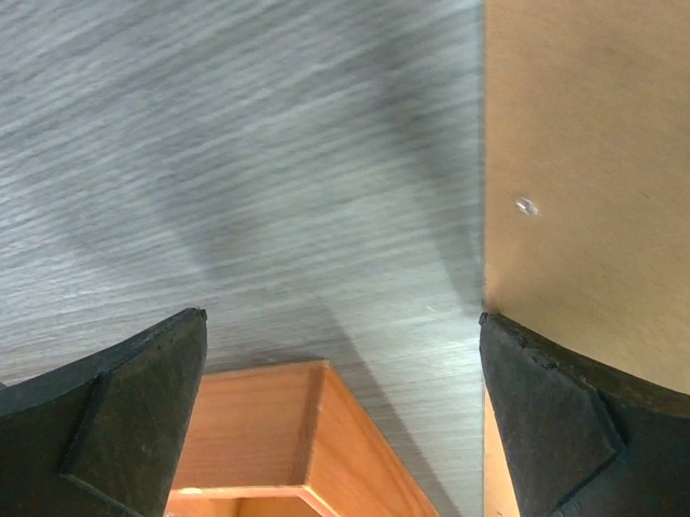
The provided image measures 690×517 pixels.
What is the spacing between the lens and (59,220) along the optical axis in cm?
14.5

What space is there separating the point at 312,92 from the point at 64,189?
8.2 centimetres

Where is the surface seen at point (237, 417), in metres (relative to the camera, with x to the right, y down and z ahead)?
(-0.041, 0.060, 0.176)

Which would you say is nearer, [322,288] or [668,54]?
[668,54]

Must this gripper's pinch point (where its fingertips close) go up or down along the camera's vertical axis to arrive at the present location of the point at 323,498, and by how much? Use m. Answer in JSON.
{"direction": "down", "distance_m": 0.062}

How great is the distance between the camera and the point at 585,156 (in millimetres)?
104

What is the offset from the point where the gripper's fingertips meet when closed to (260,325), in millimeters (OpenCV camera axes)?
(-30, 6, 22)

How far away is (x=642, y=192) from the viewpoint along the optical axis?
0.347ft

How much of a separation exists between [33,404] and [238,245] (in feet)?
0.253

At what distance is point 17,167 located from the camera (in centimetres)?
13.2

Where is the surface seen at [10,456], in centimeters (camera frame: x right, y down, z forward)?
(-4.6, 2.7, 6.4)

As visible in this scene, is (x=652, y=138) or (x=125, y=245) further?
(x=125, y=245)

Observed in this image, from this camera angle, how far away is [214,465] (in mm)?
165

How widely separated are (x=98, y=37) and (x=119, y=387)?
0.252ft

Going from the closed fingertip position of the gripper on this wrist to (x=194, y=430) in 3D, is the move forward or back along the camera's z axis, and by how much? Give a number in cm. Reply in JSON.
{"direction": "forward", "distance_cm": 3.0}

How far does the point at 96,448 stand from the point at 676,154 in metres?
0.131

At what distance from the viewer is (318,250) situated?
0.142 m

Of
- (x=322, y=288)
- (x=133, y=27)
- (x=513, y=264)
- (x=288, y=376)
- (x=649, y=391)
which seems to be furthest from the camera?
(x=288, y=376)

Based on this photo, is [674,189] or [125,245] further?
[125,245]

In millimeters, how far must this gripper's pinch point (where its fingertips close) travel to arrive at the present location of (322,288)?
12

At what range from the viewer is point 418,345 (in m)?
0.169

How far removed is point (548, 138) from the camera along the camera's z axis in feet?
0.341

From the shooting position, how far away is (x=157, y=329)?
0.123m

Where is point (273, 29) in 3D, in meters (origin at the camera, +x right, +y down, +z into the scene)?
(-0.015, -0.048, 0.098)

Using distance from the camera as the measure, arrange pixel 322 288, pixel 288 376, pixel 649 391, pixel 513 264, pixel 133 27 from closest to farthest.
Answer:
pixel 649 391, pixel 133 27, pixel 513 264, pixel 322 288, pixel 288 376

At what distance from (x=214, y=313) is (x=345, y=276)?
5.4 cm

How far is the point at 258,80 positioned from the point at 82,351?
15.3cm
